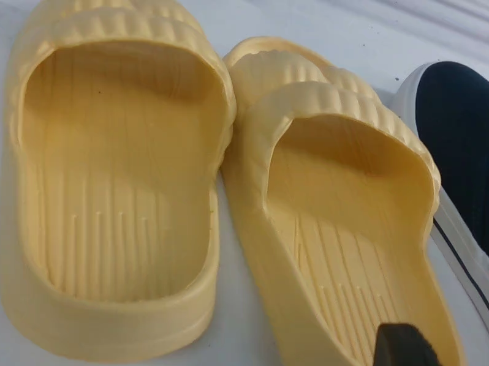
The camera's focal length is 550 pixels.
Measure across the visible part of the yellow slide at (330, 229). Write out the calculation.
True span ≈ 9.8 cm
Endpoints: (247, 259), (438, 191)
Span in pixels = √((438 - 247)² + (259 - 191)²) = 203 px
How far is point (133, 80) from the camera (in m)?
0.29
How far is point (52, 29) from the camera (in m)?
0.23
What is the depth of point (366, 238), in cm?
27.6
